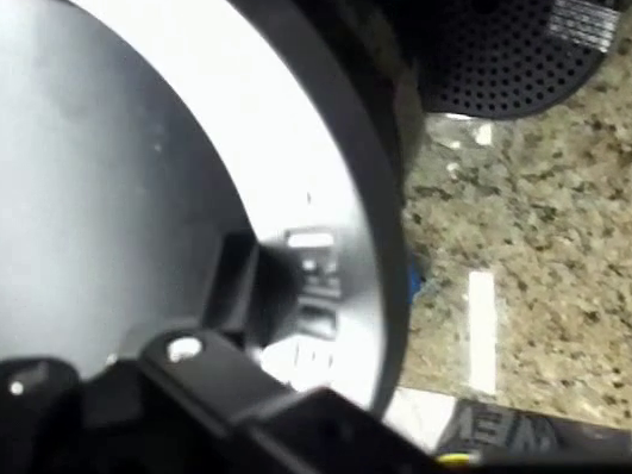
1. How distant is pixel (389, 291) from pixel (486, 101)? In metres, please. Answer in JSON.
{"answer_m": 0.273}
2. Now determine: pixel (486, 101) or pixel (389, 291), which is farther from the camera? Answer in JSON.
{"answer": "pixel (486, 101)"}
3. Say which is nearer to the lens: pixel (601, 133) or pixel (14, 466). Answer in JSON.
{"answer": "pixel (14, 466)"}
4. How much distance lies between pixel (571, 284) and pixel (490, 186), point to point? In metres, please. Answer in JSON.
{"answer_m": 0.070}
